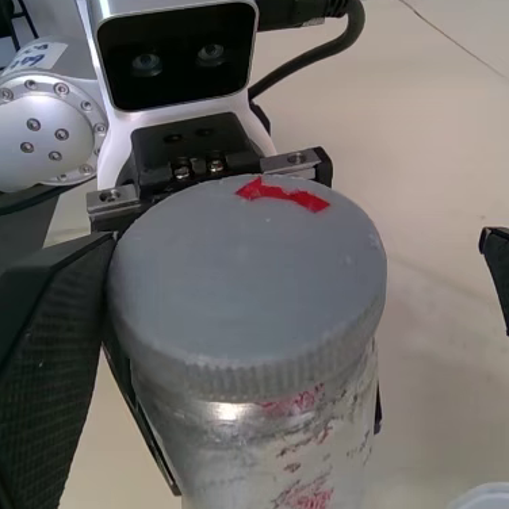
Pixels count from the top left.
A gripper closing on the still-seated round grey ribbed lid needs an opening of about 4.6 centimeters.
